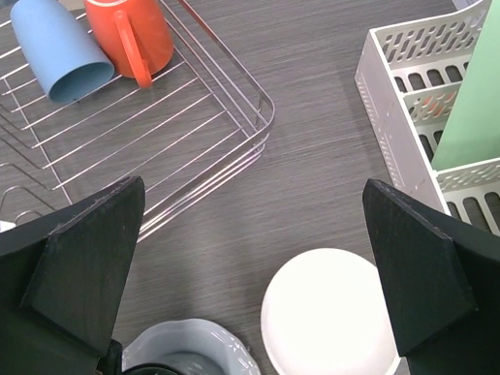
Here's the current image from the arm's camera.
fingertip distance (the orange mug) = 30.0 centimeters
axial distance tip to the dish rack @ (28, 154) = 19.8 centimeters
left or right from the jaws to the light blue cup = left
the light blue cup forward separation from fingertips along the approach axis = 22.6 centimeters
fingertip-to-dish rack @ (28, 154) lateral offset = left: 27.6 centimeters
